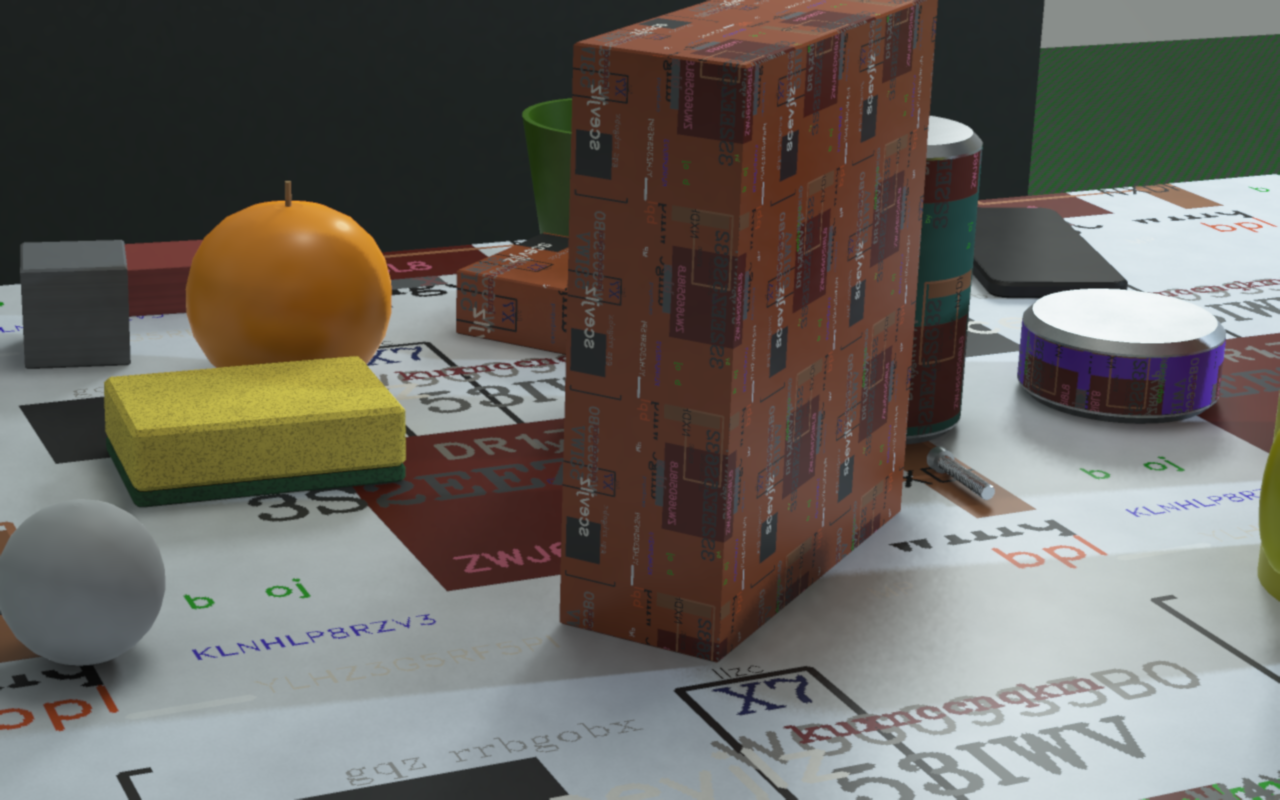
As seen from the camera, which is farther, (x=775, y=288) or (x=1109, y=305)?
(x=1109, y=305)

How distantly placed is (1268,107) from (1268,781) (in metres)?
5.357

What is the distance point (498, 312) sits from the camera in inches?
42.97

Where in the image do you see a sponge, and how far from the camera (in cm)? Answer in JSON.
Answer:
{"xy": [252, 430], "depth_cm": 90.2}

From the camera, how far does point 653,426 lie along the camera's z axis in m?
0.775

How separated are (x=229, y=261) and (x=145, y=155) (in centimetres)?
48.3

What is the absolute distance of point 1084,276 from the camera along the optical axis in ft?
3.931

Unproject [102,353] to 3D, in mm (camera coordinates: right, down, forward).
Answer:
(-226, -20, 1044)

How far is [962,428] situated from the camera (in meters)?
1.009

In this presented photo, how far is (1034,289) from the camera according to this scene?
1186 millimetres

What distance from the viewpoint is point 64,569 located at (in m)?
0.744

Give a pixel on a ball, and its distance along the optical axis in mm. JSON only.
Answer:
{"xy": [81, 582], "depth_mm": 744}

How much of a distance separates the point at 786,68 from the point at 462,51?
77.5 centimetres

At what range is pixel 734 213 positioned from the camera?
741 millimetres

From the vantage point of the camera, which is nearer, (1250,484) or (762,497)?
(762,497)

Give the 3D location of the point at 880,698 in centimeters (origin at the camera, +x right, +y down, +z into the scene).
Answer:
(7.5, 9.3, 76.9)

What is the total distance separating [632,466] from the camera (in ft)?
2.567

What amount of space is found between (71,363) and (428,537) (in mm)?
239

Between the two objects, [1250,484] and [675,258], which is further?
[1250,484]
